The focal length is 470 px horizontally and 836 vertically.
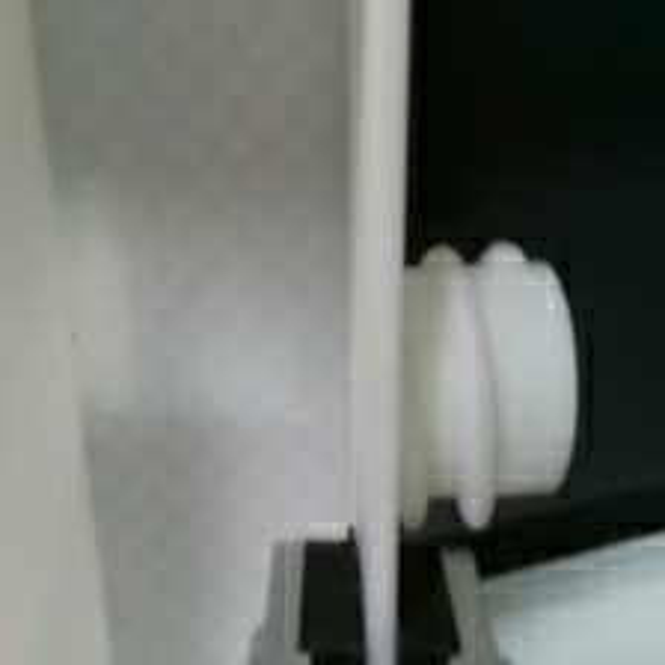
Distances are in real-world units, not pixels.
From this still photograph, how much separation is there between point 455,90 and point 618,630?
79 millimetres

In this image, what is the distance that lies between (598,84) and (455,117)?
0.096 ft

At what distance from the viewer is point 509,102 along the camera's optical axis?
9.6 centimetres

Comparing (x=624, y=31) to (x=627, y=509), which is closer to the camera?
(x=624, y=31)

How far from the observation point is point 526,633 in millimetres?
107

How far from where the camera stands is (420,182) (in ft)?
0.32

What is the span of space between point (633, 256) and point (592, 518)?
37mm

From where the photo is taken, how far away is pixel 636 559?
108 mm

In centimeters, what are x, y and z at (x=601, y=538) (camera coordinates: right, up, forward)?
(6.5, -2.9, 11.5)

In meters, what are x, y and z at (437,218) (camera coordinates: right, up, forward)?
(0.021, 0.013, 0.100)

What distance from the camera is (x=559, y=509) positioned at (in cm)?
11.4

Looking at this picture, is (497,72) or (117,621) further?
(117,621)

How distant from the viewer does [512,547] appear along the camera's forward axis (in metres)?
0.12

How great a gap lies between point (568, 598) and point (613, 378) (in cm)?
3.0

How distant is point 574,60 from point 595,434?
0.05 meters

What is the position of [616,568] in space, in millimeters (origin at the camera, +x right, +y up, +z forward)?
(64, -31, 108)

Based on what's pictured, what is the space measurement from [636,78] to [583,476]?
0.169 feet

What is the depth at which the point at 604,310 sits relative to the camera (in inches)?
4.13

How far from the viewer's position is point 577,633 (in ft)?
0.35

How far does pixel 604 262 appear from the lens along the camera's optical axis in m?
0.10
